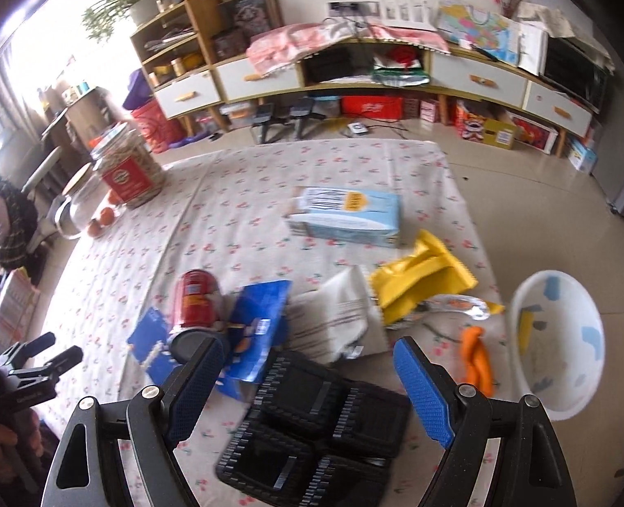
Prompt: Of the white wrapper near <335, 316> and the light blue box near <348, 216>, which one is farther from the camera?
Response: It's the light blue box.

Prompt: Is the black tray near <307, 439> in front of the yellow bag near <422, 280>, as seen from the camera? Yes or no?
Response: Yes.

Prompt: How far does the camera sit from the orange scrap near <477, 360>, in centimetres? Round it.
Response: About 17 centimetres from the camera.

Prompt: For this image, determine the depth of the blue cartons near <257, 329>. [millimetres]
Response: About 185 millimetres from the camera.

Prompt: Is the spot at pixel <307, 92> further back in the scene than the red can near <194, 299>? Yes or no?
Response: Yes.

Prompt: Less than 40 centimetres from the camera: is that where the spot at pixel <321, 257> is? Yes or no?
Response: Yes.

